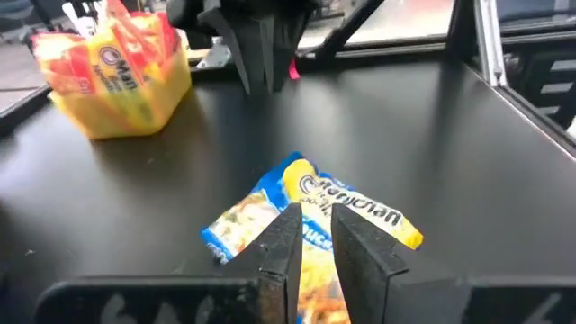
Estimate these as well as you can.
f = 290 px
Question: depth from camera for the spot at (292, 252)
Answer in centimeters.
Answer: Approximately 6.9 cm.

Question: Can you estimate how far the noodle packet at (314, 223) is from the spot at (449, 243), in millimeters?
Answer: I get 103 mm.

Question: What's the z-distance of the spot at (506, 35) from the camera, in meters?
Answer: Estimated at 0.476 m.

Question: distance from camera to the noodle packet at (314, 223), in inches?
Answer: I'd say 8.1 in.

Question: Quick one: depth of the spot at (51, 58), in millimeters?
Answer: About 319 mm from the camera.

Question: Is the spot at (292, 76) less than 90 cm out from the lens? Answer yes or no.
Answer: Yes.

